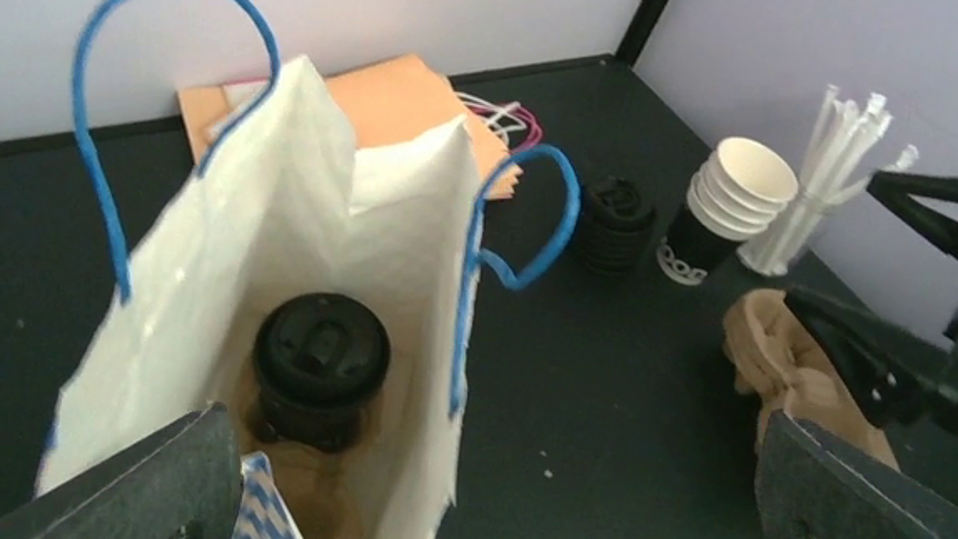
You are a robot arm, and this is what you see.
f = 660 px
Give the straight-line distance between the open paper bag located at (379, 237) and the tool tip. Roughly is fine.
approximately 33cm
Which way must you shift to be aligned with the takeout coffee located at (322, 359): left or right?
left
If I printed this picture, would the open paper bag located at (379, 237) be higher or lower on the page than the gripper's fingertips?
higher
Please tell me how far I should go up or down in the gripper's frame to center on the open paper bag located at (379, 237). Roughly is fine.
down by 12cm
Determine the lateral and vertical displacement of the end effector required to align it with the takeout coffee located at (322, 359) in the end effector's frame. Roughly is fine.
left by 11cm / down by 19cm
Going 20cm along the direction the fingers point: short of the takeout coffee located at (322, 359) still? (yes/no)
yes
